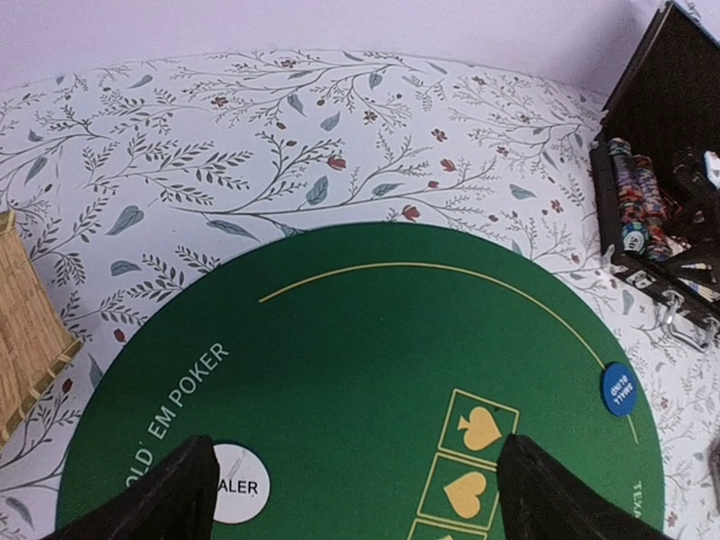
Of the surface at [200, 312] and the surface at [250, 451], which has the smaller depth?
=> surface at [250, 451]
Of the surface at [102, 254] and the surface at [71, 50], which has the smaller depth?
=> surface at [102, 254]
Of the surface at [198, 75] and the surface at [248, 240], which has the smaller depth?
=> surface at [248, 240]
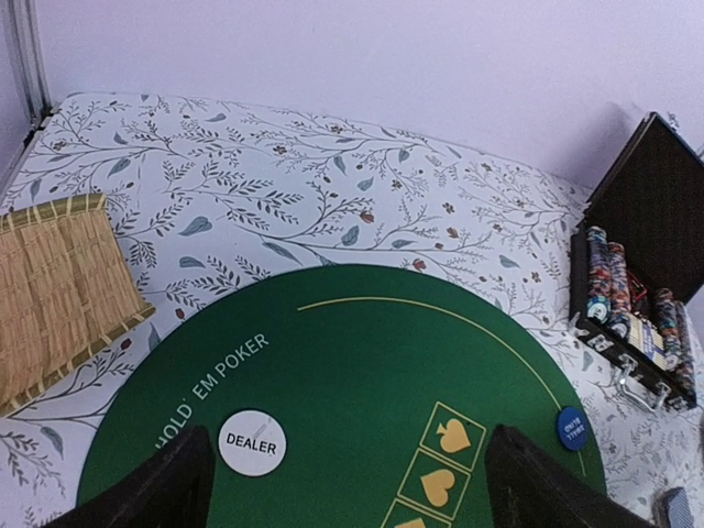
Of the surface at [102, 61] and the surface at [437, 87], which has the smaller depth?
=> surface at [102, 61]
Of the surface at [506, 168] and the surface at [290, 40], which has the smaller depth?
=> surface at [290, 40]
